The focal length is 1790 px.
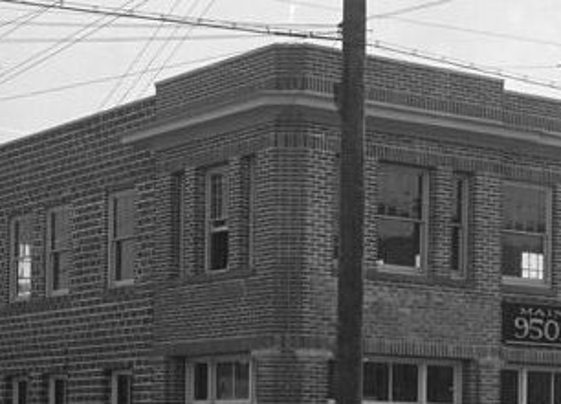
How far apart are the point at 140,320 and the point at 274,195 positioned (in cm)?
448

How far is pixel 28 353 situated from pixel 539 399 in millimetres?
10087

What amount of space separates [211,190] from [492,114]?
4590 mm

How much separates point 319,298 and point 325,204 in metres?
1.39

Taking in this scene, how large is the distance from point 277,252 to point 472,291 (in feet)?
11.4

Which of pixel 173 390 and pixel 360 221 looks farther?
pixel 173 390

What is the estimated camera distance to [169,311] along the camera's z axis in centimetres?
2893

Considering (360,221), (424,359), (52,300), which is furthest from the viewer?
(52,300)

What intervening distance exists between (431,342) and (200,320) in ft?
11.9

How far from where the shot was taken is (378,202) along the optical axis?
27.4m

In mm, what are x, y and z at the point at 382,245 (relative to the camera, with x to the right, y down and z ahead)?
(1556, 660, 27432)

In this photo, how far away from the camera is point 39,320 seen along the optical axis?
110 feet

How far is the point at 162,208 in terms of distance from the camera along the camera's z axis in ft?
96.3

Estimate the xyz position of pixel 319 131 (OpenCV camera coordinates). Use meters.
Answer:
(0.59, -1.05, 26.80)

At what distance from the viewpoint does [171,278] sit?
29.0m

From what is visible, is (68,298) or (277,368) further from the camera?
(68,298)

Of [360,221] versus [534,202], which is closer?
[360,221]

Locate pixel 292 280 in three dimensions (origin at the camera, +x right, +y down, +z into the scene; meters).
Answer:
(0.18, 1.14, 26.36)

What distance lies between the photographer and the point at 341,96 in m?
23.6

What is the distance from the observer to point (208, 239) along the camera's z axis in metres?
28.3

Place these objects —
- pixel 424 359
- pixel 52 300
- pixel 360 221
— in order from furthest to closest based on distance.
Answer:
pixel 52 300, pixel 424 359, pixel 360 221

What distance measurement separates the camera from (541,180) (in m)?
29.1

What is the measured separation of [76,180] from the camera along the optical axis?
3248 centimetres
